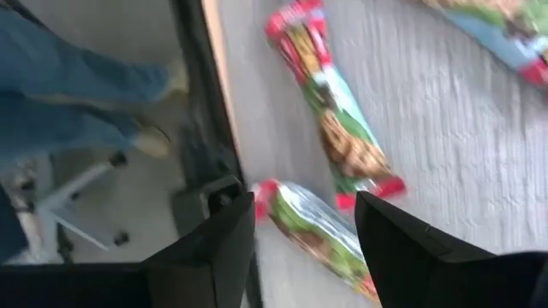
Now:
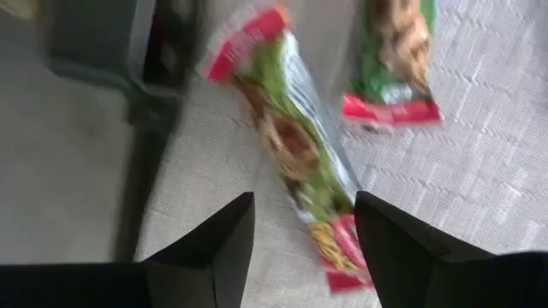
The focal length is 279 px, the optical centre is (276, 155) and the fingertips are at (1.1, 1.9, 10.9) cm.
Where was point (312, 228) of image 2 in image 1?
[354, 287]
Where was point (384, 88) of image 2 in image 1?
[354, 185]
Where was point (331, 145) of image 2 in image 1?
[340, 232]
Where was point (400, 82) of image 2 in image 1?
[362, 178]
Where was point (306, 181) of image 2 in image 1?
[331, 262]
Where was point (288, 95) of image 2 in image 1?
[300, 214]
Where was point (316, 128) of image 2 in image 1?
[324, 231]
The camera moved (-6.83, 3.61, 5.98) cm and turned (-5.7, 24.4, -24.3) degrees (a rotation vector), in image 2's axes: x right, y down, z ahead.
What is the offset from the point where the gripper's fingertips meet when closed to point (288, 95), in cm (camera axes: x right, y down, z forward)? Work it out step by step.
In image 1: (300, 214)
Lens distortion: small
Corrected for the turn = (300, 214) rotated by (5.7, -24.4, 24.3) degrees = (159, 168)
Shift in x = 159 - 288 = -129 px
Pixels from centre = 159 - 276 = -117 px
Depth = (focal length * move right - pixels from centre * move ahead) / shift = (279 * (-6.83) - (-117) * 5.98) / (-129) = (-1905.57 - (-699.66)) / (-129) = -1205.91 / (-129) = 9.3 cm
Right of the camera = (x - centre x) * depth / focal length = (288 - 276) * 9.3 / 279 = 0.4 cm
Down from the camera = (y - centre y) * depth / focal length = (95 - 155) * 9.3 / 279 = -2.0 cm
Offset = (right, down, depth) - fingertips = (0.4, -2.0, 9.3) - (1.1, 1.9, 10.9) = (-0.7, -3.9, -1.6) cm
Would closing now pinch that exact spot? no
